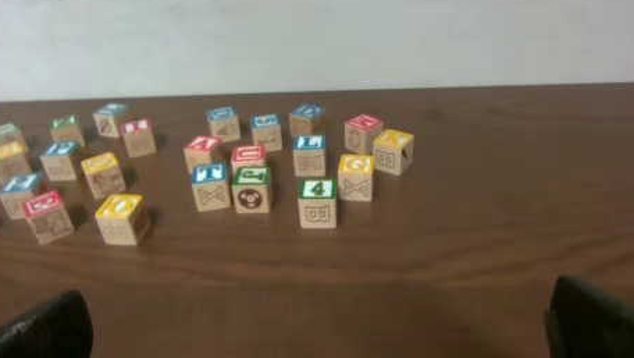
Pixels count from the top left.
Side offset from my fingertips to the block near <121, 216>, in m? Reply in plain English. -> To line the gripper up with the block near <121, 216>, it needs to move 0.150 meters left.
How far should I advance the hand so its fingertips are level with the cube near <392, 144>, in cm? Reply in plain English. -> In the pointing direction, the distance still to close between the jaws and the cube near <392, 144> is 32.3 centimeters.
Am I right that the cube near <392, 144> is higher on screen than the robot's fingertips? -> Yep.
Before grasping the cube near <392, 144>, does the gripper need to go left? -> nope
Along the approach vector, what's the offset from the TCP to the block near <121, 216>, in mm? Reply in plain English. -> Counting only the direction the gripper points, the block near <121, 216> is ahead of the jaw tips by 233 millimeters.
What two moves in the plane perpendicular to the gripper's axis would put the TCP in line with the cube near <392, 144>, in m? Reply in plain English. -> In gripper coordinates, pointing the fingers straight at the cube near <392, 144> calls for a shift of 0.076 meters right and 0.092 meters down.
